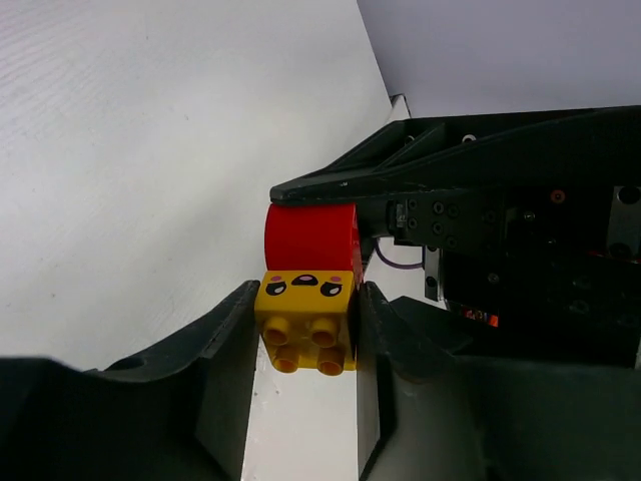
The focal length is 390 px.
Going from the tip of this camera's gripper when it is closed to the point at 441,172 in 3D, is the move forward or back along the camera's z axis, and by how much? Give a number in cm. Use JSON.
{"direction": "back", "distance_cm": 2.0}

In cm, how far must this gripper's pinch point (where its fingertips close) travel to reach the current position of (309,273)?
1.5

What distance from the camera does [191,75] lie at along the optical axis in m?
0.351

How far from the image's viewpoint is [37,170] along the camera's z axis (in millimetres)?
254

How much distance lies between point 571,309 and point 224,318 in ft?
0.419

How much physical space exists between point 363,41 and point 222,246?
0.428 meters

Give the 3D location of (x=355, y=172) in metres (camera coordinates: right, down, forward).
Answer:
(0.014, -0.027, 0.143)

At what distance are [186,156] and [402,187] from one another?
26.8cm

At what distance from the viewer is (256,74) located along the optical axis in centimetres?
41.9

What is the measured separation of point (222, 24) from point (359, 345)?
387 mm

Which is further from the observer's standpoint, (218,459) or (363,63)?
(363,63)

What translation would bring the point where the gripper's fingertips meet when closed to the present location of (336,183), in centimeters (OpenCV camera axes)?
(1.2, -3.8, -1.5)

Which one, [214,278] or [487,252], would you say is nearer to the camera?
[487,252]

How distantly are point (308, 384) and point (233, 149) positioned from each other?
11.87 inches

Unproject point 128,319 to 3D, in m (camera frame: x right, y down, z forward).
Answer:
(-0.147, 0.057, 0.305)

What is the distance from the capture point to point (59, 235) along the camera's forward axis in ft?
0.868

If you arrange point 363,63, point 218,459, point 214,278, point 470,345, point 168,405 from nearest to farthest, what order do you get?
1. point 168,405
2. point 218,459
3. point 470,345
4. point 214,278
5. point 363,63

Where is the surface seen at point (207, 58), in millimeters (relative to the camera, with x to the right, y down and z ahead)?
(-102, -177, 366)

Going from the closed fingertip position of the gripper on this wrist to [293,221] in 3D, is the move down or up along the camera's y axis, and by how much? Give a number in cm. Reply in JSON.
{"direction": "up", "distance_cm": 2.6}

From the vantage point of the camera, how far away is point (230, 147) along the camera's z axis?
390 mm

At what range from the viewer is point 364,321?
0.103m

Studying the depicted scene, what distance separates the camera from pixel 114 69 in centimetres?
29.5

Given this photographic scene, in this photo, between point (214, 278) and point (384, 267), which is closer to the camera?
point (214, 278)

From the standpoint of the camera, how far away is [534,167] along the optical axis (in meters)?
0.123

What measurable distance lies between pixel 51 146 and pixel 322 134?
330 millimetres

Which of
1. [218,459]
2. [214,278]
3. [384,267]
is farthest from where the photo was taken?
[384,267]

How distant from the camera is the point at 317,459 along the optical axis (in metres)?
0.518
